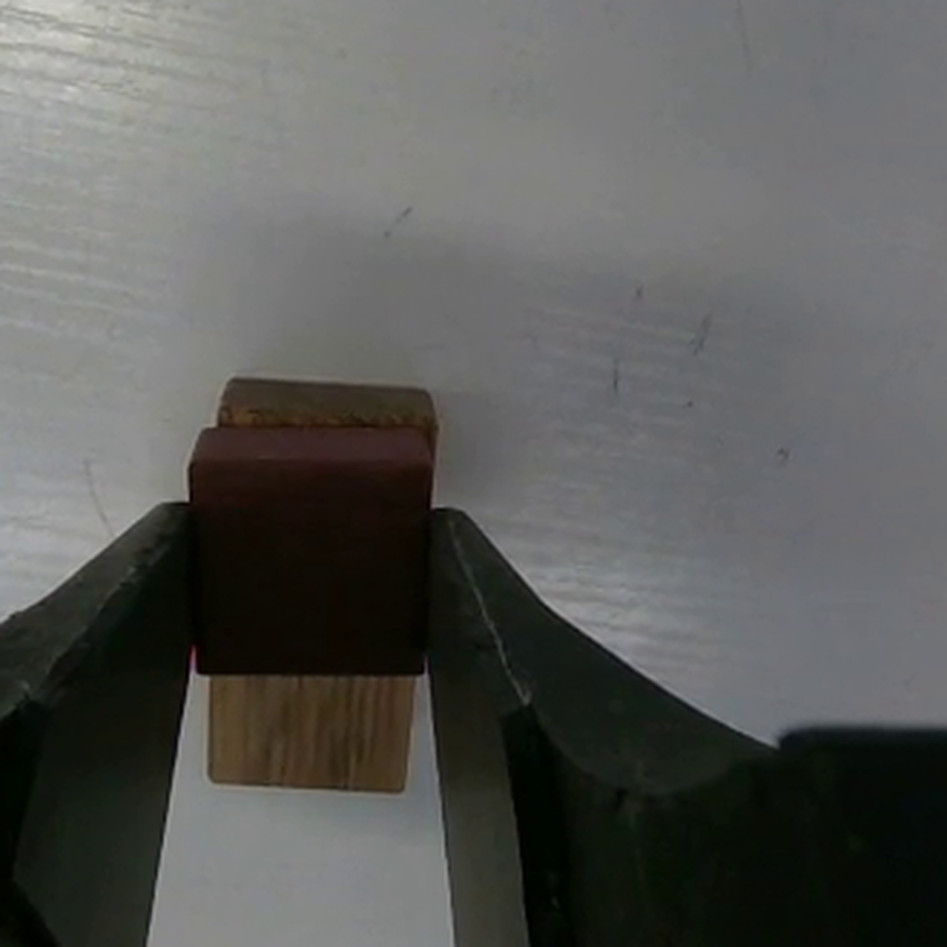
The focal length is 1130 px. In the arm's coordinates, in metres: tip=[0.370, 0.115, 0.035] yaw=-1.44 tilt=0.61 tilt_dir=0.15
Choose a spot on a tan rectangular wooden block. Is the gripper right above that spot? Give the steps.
Tan rectangular wooden block: pixel (279, 730)
Spot straight below the gripper: (308, 535)
Gap right in the image ≈ -0.004 m
Gap up in the image ≈ -0.033 m
Image right, in the arm's axes = (cos(yaw), sin(yaw)) = (cos(-1.44), sin(-1.44)) = (0.130, -0.991)
Image up, in the arm's axes = (-sin(yaw), cos(yaw)) = (0.991, 0.130)
Move = gap right * image right + gap up * image up = -0.004 * (0.130, -0.991) + (-0.033) * (0.991, 0.130) = (-0.033, 0.000) m
Target = tip + move = (0.370, 0.115) + (-0.033, 0.000) = (0.337, 0.115) m
Length of the move = sqrt((-0.033)^2 + 0.000^2) = 0.033 m
Lined up (within 0.02 m)? 0.033 >= 0.02, so no
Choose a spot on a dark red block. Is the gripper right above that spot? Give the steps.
Dark red block: pixel (311, 515)
Spot straight below the gripper: (308, 535)
Gap right in the image ≈ 0.001 m
Gap up in the image ≈ 0.006 m
Image right, in the arm's axes = (cos(yaw), sin(yaw)) = (cos(-1.44), sin(-1.44)) = (0.130, -0.991)
Image up, in the arm's axes = (-sin(yaw), cos(yaw)) = (0.991, 0.130)
Move = gap right * image right + gap up * image up = 0.001 * (0.130, -0.991) + 0.006 * (0.991, 0.130) = (0.006, 0.000) m
Target = tip + move = (0.370, 0.115) + (0.006, 0.000) = (0.376, 0.115) m
Length of the move = sqrt(0.006^2 + 0.000^2) = 0.006 m
Lined up (within 0.02 m)? 0.006 < 0.02, so yes
